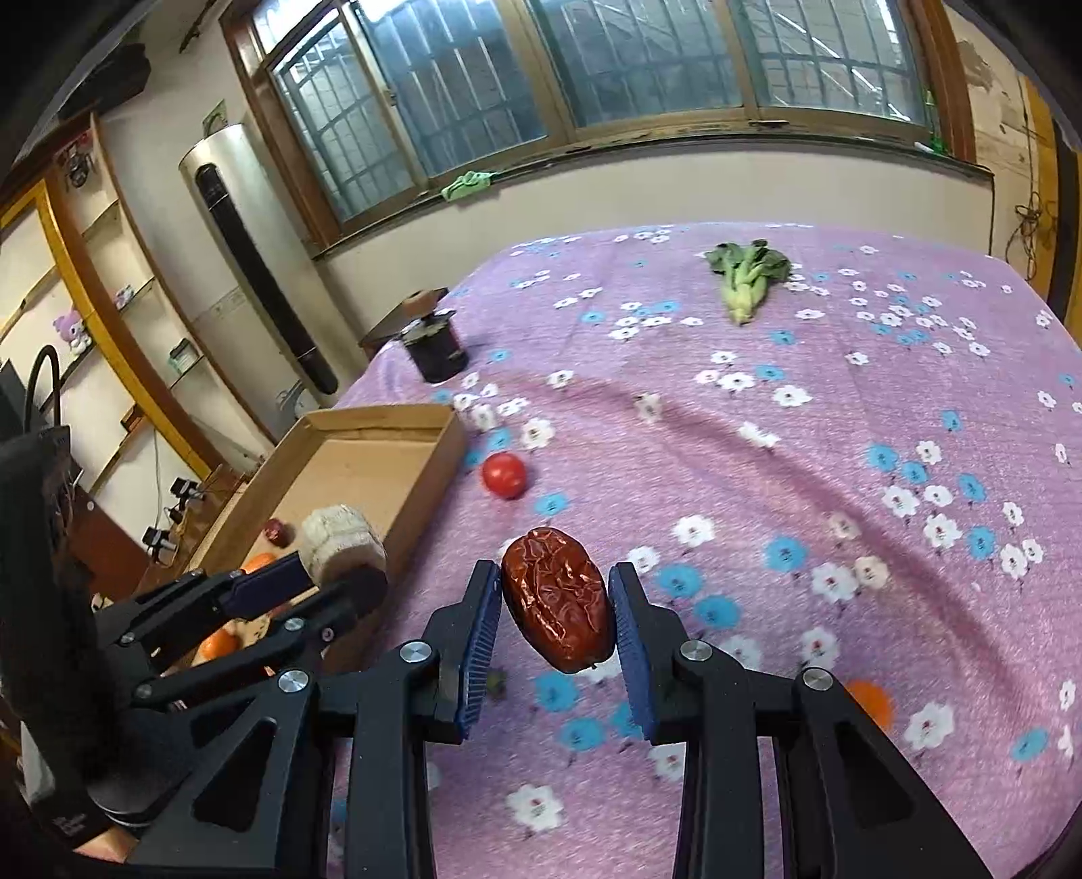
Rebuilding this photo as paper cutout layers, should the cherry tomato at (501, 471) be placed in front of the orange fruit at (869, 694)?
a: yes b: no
b: no
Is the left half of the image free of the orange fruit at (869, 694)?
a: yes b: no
a: yes
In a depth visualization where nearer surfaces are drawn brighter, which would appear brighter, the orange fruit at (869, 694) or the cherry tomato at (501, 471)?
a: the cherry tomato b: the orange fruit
b: the orange fruit
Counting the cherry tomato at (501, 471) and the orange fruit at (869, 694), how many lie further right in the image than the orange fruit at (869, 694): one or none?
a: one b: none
b: none
